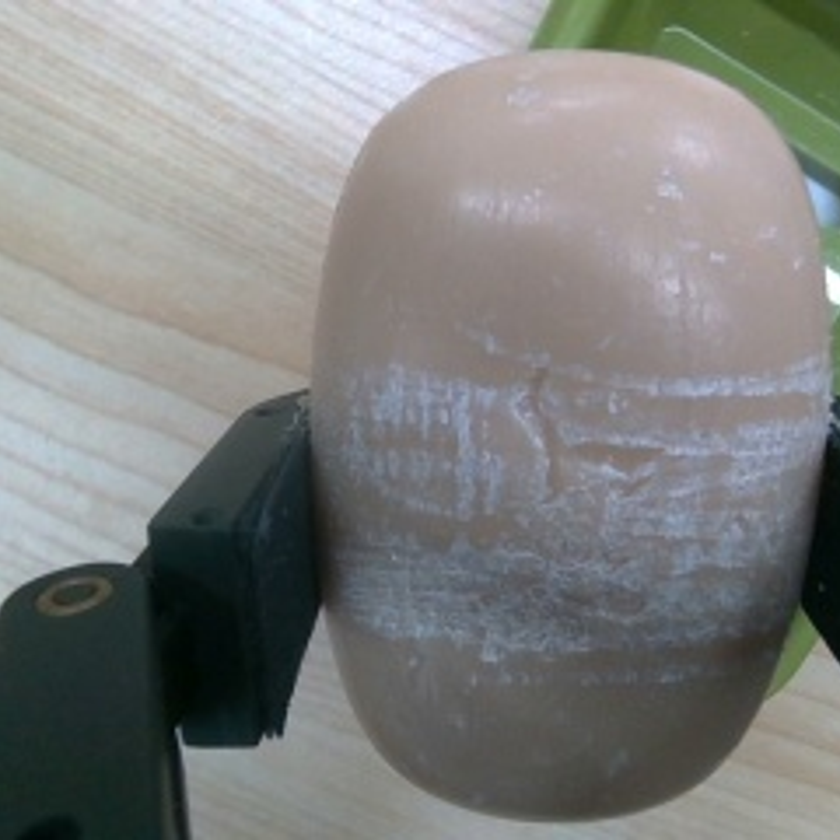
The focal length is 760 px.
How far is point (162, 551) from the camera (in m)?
0.067
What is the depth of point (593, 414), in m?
0.069
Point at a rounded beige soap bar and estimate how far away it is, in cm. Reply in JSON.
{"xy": [572, 421], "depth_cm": 6.9}
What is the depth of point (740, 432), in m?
0.072
